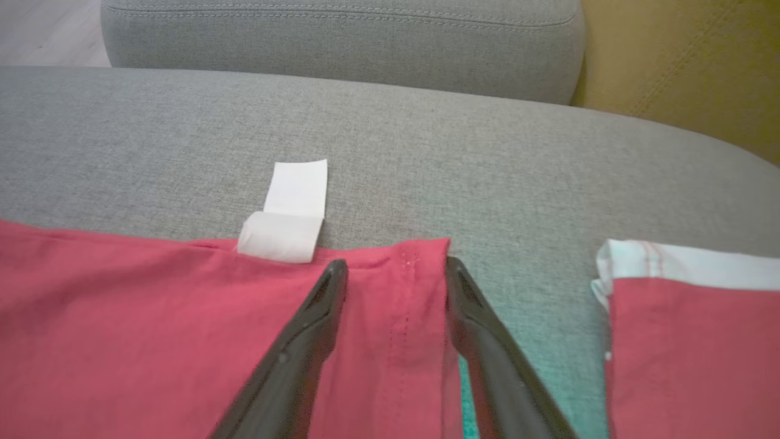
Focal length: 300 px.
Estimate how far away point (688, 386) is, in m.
0.090
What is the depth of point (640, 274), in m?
0.100
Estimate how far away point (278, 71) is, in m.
0.309
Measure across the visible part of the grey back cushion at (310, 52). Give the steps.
Physical span ≈ 52.2 cm
Endpoints: (107, 52), (584, 52)
Span in the image = 584 - 107 = 477 px
